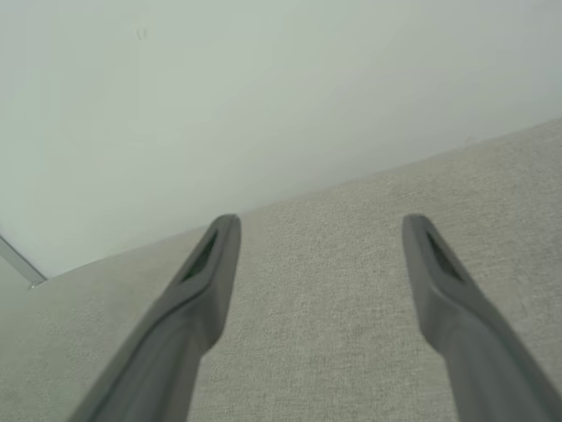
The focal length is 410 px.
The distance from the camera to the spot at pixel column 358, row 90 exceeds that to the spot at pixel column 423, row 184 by 20.5 cm.
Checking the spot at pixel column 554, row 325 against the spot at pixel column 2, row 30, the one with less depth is the spot at pixel column 554, row 325.
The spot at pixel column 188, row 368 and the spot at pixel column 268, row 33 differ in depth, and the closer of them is the spot at pixel column 188, row 368.
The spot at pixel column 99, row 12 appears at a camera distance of 63.5 cm.
